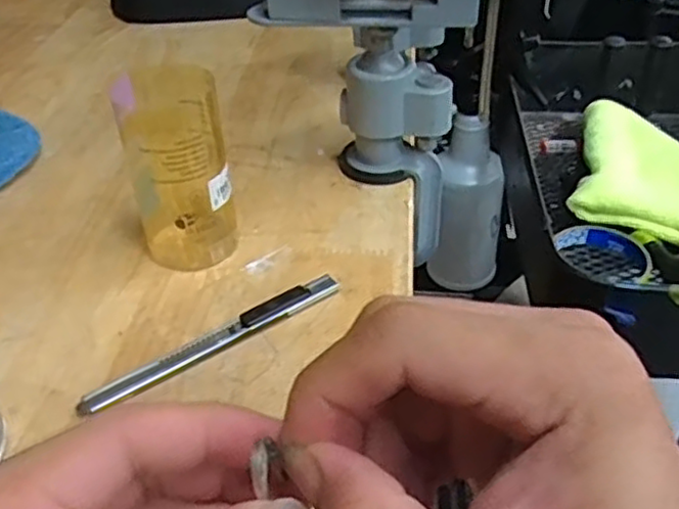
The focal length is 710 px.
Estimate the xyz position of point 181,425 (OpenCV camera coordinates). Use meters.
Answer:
(-0.040, 0.043, 0.178)

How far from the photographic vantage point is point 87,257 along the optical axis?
394 millimetres

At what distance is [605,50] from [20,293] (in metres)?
0.658

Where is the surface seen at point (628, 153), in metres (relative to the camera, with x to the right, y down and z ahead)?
(0.273, -0.095, 0.666)

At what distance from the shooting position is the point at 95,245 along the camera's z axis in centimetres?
40.0

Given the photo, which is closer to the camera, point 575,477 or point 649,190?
point 575,477

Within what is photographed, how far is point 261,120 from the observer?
1.690 ft

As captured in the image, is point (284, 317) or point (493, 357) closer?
point (493, 357)

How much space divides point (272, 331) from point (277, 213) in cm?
10.0

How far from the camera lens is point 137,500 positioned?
18.8 centimetres

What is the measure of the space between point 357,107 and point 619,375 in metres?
0.298

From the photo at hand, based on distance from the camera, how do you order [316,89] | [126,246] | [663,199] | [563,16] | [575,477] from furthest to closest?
[563,16] > [663,199] > [316,89] > [126,246] > [575,477]

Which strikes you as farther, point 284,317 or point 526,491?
point 284,317

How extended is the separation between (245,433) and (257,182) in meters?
0.280

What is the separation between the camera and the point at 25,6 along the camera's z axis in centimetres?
69.7

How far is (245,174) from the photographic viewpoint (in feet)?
1.488

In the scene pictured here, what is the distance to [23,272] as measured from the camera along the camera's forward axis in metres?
0.386

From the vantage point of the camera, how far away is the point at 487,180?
785mm

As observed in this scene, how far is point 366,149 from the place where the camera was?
44.5 cm

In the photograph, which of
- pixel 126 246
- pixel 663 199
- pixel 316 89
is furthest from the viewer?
pixel 663 199

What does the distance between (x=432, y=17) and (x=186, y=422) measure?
27.9 centimetres

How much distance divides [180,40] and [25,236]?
27.6cm

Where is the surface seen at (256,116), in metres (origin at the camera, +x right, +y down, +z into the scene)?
(-0.061, -0.102, 0.519)
